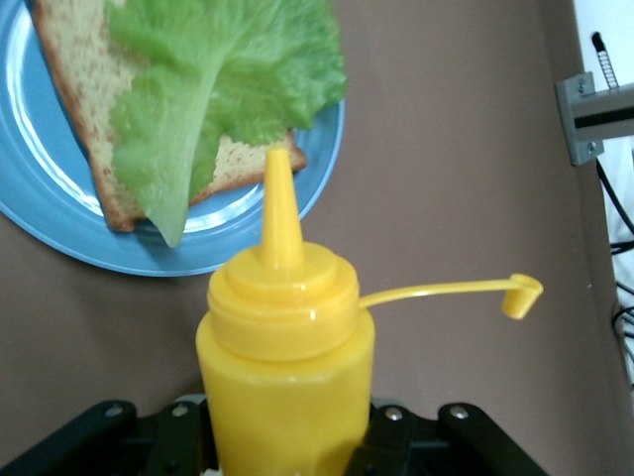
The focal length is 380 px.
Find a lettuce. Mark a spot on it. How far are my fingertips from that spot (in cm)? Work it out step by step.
Where the fingertips would meet: pixel (294, 379), depth ≈ 16.4 cm
Lettuce: pixel (245, 69), depth ≈ 20.0 cm
Ahead = object depth - fingertip depth = 20.0 - 16.4 = 3.6 cm
Right of the fingertips ≈ -2.8 cm
Down from the fingertips ≈ -14.9 cm
Distance = √(ahead² + right² + down²) = √(3.6² + (-2.8)² + (-14.9)²) = 15.6 cm
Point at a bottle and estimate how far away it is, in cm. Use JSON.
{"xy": [284, 336], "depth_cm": 8.5}
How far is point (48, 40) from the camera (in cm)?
18.3
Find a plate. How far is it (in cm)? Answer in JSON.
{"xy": [47, 188], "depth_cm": 19.7}
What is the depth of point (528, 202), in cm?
35.9
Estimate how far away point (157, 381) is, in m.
0.239
